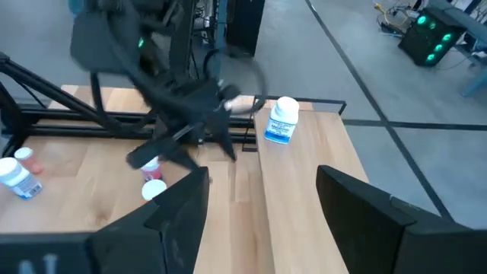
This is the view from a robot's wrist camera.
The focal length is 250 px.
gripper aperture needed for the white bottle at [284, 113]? about 1.8 in
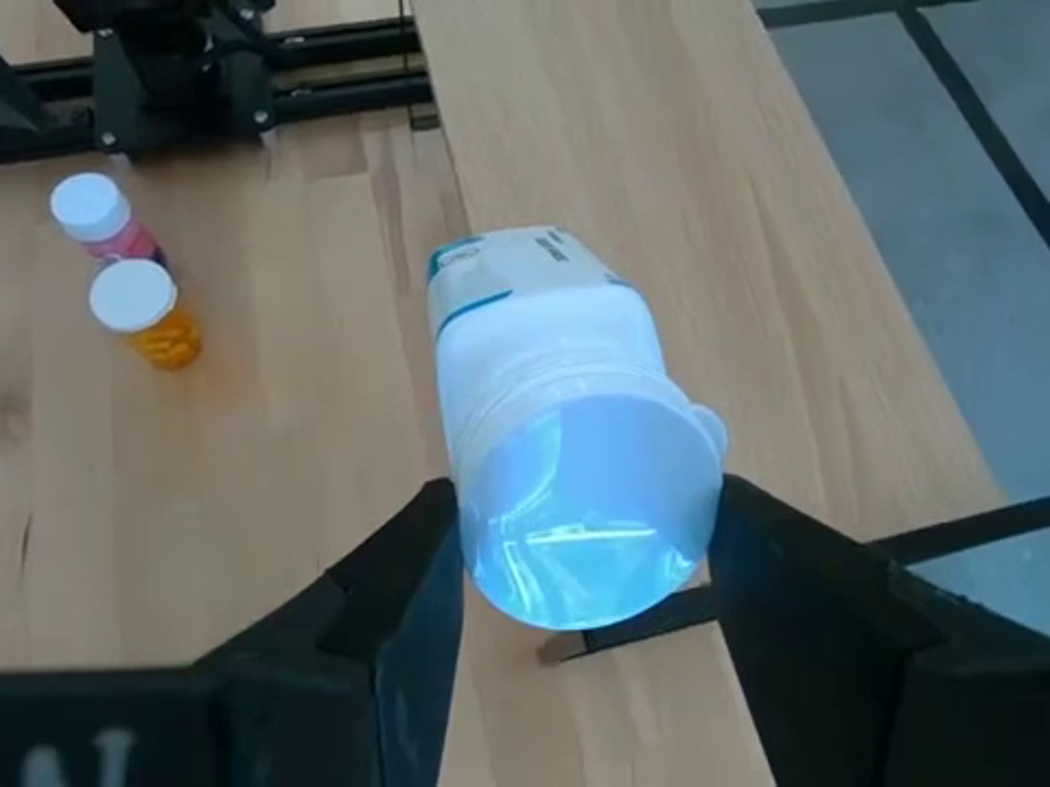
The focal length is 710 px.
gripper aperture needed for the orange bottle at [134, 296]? about 1.6 in
